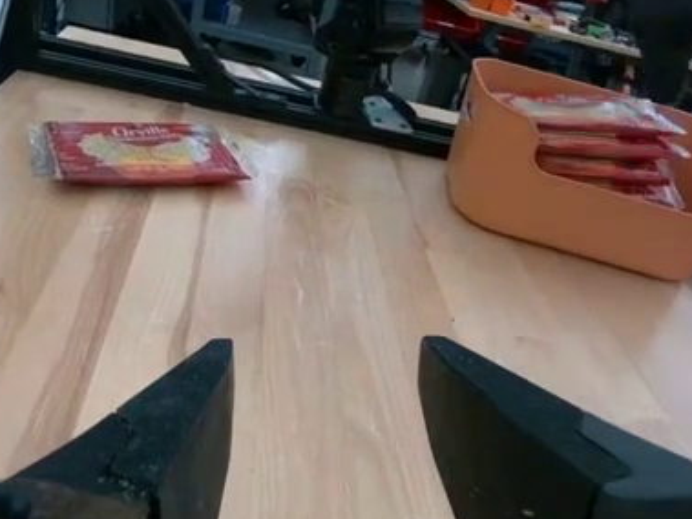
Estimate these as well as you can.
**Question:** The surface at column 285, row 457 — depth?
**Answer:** roughly 29.7 centimeters

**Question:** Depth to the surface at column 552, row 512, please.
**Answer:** roughly 6.9 centimeters

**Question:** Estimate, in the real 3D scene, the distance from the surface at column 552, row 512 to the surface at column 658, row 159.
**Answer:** roughly 55.9 centimeters

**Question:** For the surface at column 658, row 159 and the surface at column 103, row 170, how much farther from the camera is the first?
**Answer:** roughly 11.9 centimeters

